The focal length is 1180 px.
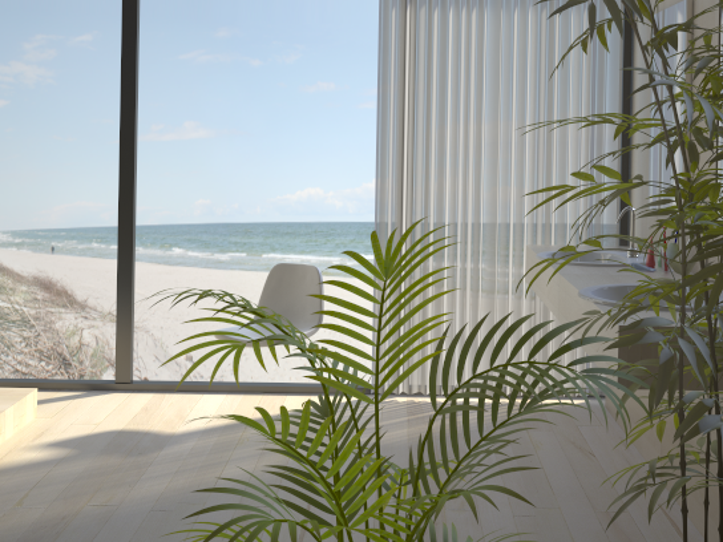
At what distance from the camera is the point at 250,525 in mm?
1953

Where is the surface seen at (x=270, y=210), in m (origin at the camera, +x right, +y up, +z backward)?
(-1.24, 0.83, -16.13)

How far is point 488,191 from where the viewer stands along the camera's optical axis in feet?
18.7

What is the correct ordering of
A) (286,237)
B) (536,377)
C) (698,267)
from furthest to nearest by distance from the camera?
(286,237)
(698,267)
(536,377)

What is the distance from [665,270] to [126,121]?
2.76 meters

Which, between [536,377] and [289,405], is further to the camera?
[289,405]

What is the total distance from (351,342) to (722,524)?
46.5ft

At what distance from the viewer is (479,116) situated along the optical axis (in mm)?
5649

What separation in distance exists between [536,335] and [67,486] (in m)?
2.39

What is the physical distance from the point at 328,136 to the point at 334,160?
33 cm

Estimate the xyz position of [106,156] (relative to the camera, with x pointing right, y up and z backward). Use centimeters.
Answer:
(-337, 153, -1573)

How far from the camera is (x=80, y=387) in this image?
596 centimetres

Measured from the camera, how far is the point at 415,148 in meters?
5.66

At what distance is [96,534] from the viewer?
3.89 meters

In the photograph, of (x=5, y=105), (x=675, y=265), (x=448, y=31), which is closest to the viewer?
(x=675, y=265)

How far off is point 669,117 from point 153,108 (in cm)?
1182

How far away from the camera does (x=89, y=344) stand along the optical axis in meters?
16.0

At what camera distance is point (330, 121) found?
1599 cm

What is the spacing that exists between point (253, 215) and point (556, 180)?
1072 centimetres

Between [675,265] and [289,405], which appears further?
[289,405]

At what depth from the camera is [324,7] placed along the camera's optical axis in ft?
51.9

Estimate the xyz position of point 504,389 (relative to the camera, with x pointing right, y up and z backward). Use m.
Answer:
(0.70, -0.57, -5.77)

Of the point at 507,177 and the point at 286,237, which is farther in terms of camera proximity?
the point at 286,237
